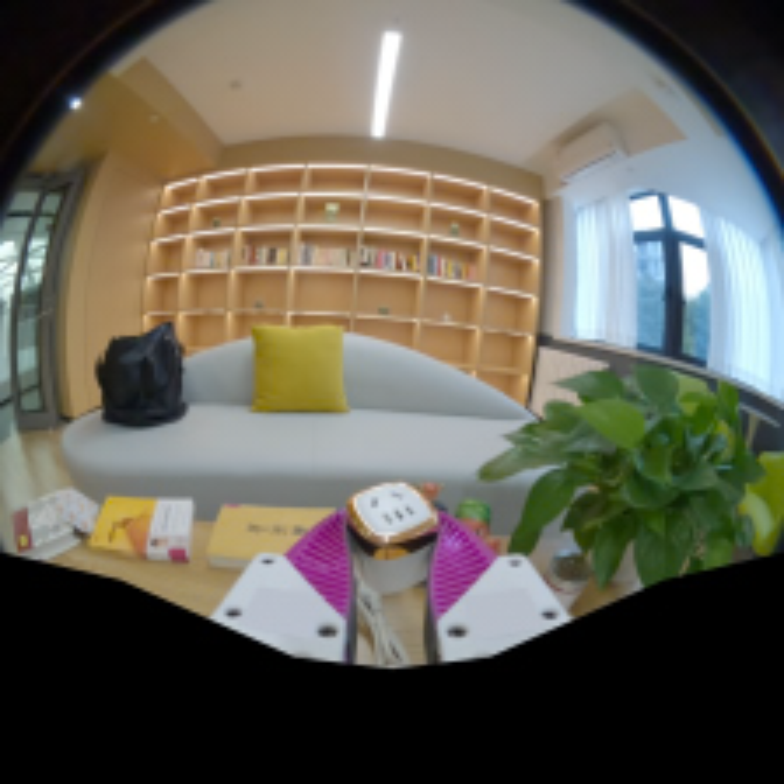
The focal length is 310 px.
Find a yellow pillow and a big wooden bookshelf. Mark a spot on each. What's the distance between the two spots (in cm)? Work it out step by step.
Yellow pillow: at (299, 369), depth ≈ 118.0 cm
Big wooden bookshelf: at (344, 253), depth ≈ 247.7 cm
Offset across the image ≈ 111.5 cm
Depth offset = 247.7 - 118.0 = 129.7 cm
Distance = √(offset across the image² + depth offset²) = √(111.5² + 129.7²) = 171.0 cm
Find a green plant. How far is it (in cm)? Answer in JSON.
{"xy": [642, 463], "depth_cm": 22.5}
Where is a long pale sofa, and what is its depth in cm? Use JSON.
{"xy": [299, 446], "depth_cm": 87.8}
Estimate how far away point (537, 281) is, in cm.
256.2
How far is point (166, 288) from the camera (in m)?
2.330
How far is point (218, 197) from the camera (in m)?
1.988
